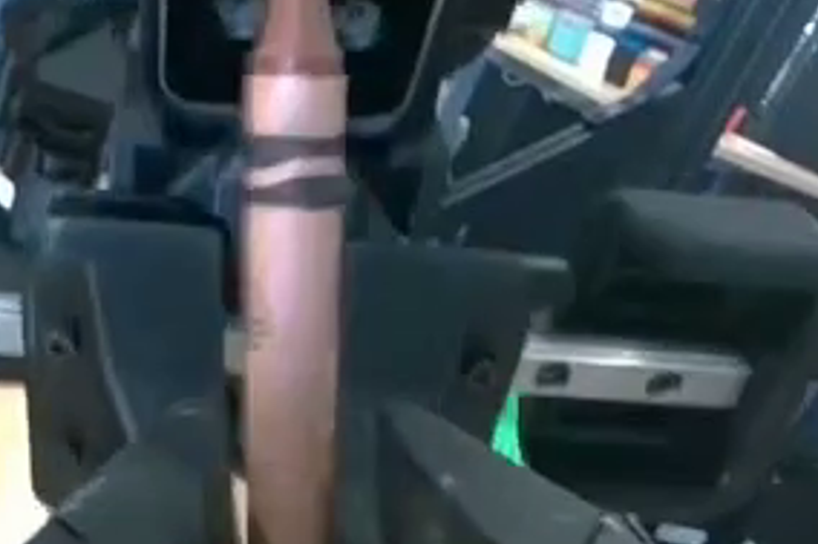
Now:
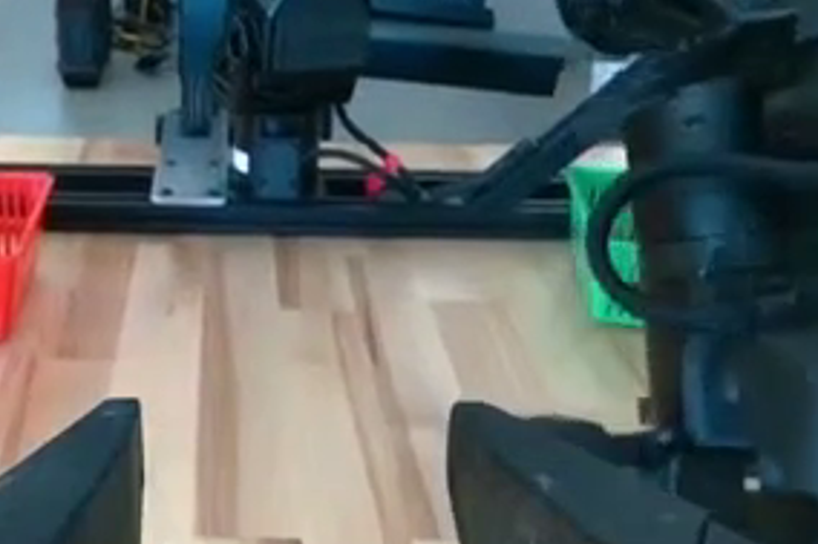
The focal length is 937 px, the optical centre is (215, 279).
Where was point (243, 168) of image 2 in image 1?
[5, 200]
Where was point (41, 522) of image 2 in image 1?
on the gripper
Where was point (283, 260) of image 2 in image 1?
hidden
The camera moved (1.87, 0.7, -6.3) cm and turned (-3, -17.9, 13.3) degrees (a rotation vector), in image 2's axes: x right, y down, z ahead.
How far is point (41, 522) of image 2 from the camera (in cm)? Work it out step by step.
Same point in image 1: it moves with the camera, so can't triangulate
Estimated depth ≈ 7.4 cm
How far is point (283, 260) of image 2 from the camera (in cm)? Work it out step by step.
Same point in image 1: hidden, so can't triangulate
Estimated depth ≈ 58.3 cm
